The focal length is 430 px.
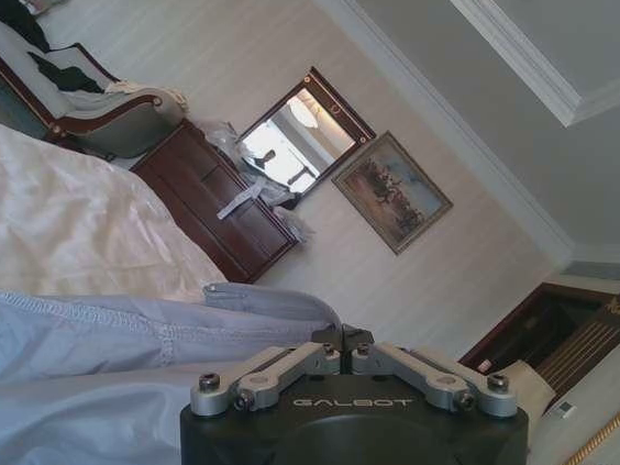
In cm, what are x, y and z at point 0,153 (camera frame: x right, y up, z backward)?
(-56.1, 14.4, -78.3)

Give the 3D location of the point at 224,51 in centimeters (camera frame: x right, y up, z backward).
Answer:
(-69.0, 147.3, -350.4)

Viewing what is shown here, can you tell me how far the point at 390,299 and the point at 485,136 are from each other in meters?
1.493

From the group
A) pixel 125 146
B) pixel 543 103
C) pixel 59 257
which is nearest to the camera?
pixel 59 257

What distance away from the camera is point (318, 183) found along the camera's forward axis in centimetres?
345.8

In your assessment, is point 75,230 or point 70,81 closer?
point 75,230

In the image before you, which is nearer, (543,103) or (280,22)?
(543,103)

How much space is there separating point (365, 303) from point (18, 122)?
2825mm

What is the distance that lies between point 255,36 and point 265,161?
40.67 inches

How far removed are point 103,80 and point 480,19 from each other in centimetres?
274.4

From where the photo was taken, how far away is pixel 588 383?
2.186m

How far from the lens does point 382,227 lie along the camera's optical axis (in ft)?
11.403

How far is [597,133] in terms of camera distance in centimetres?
234.7

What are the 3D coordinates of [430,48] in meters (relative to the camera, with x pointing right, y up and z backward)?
(0.868, 1.323, -3.083)

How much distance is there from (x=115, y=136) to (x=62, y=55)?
1000 millimetres

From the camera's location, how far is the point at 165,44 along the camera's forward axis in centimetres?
349.9

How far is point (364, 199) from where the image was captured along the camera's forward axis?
347.6 cm

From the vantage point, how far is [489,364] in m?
3.314

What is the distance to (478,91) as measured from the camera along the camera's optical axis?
2991 mm

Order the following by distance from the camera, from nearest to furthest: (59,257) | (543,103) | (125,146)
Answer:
1. (59,257)
2. (543,103)
3. (125,146)

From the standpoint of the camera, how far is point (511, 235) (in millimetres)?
3489

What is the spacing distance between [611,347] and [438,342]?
1370 millimetres

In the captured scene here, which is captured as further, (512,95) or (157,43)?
(157,43)
